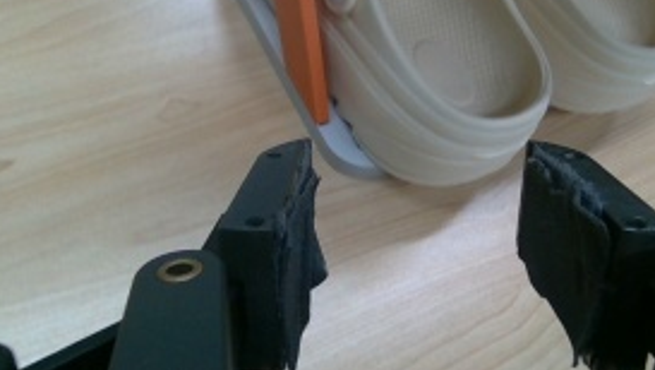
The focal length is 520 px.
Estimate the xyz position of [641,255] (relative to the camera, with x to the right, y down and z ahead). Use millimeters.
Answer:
(45, 10, 71)

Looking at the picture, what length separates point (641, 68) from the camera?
24.7cm

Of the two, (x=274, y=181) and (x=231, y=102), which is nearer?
(x=274, y=181)

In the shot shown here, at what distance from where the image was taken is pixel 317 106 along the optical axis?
24.9 cm

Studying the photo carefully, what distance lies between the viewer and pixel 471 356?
0.742 feet

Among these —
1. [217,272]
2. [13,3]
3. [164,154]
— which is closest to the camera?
[217,272]

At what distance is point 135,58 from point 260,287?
22.4cm

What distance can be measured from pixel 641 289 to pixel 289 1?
0.650ft

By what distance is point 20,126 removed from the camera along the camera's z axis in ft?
0.793

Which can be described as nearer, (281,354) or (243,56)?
(281,354)

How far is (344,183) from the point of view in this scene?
255 millimetres

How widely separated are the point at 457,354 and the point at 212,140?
0.150 m

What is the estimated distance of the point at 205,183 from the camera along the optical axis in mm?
244

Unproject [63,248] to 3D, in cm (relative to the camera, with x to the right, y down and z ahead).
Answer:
(-10.7, 2.6, 22.0)

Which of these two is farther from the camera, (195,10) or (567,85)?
(195,10)

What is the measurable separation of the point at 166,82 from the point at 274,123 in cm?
5.7

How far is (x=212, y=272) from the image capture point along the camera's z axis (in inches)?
2.88

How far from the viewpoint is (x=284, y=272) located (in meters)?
0.082

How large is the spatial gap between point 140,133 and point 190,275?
19.3 centimetres

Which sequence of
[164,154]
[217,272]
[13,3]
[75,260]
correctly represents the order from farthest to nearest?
[13,3]
[164,154]
[75,260]
[217,272]

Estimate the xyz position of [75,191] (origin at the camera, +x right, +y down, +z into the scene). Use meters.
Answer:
(-0.108, 0.002, 0.232)

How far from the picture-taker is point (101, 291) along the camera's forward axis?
0.705ft

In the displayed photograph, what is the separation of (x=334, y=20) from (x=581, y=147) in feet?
0.541
